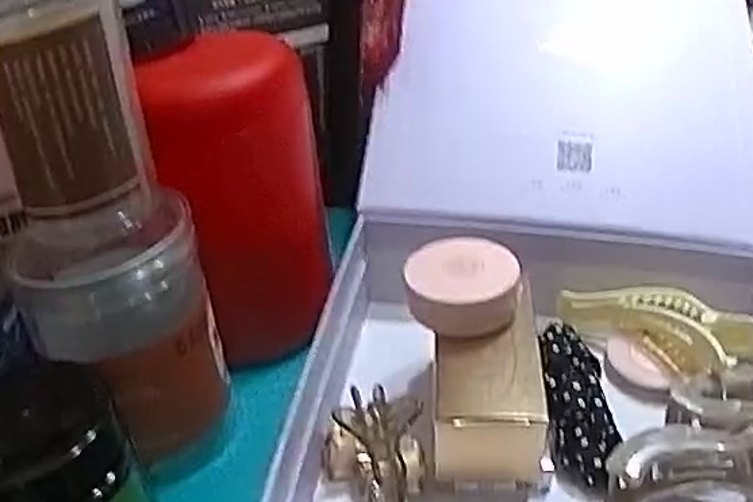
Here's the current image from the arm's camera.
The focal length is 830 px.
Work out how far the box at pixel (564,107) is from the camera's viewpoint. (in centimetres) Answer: 44.6 centimetres
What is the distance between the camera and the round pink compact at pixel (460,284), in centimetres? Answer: 34.9 centimetres
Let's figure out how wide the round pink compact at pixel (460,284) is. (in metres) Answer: 0.047 metres
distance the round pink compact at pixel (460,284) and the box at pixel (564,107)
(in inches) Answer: 6.3 inches
